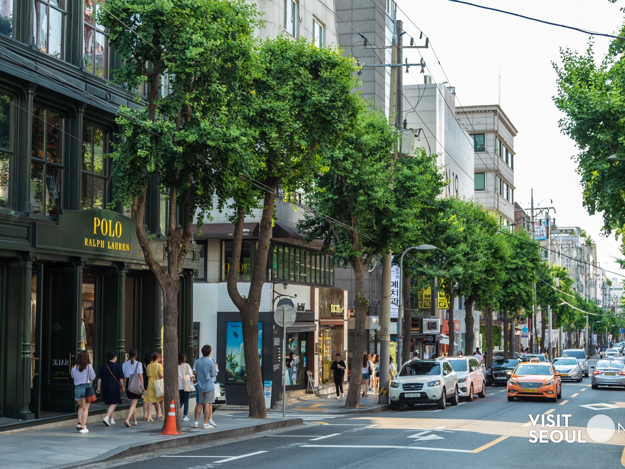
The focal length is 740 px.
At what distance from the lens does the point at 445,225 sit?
123 ft

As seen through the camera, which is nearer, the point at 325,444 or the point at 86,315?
the point at 325,444

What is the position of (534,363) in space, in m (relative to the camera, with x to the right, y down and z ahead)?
(9.20, 5.36, 30.72)

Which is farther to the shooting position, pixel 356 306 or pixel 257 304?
pixel 356 306

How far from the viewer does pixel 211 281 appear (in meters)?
29.8

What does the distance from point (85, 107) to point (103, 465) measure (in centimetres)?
946

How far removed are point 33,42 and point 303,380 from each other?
66.9 ft

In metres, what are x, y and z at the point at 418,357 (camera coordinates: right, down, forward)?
(7.83, 9.05, 54.80)

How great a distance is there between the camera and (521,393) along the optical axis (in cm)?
2877

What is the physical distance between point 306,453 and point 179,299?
9.87 meters

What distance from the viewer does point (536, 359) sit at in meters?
48.8

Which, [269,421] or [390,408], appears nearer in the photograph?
[269,421]

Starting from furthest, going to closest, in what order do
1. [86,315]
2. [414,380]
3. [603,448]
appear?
[414,380] > [86,315] > [603,448]

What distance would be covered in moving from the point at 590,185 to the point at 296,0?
15488 millimetres

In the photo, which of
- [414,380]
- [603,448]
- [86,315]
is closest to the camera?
[603,448]

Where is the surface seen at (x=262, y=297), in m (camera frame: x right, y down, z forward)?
(-1.96, 2.49, 29.37)

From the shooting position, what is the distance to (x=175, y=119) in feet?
55.3

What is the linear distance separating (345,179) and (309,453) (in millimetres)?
14314

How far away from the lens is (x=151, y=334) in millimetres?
21434

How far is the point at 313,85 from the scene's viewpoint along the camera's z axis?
21.0m

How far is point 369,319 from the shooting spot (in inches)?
1680

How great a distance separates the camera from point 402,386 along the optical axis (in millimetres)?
27162

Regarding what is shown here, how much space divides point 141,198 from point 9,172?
9.25 feet
